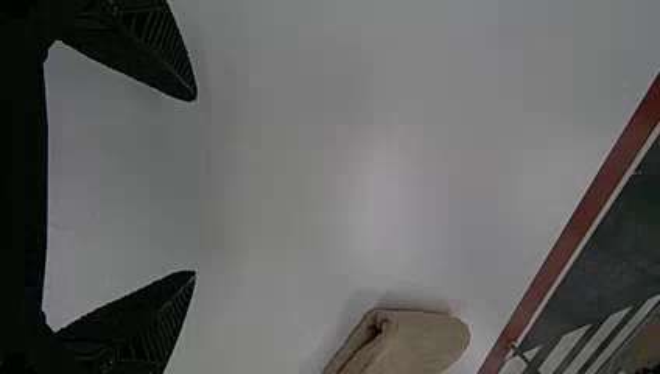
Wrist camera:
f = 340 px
Operator: What's the depth to the point at column 280, row 298?
Robot: 31.0 cm from the camera.
Operator: What's the depth to the point at column 649, row 251?
Robot: 348.4 cm from the camera.
Operator: What's the depth to the point at column 601, row 27?
Robot: 30.5 cm from the camera.
Operator: What's the depth to the point at column 338, row 45?
Robot: 21.3 cm from the camera.
Operator: What's the depth to the point at column 606, row 228?
Robot: 274.0 cm from the camera.
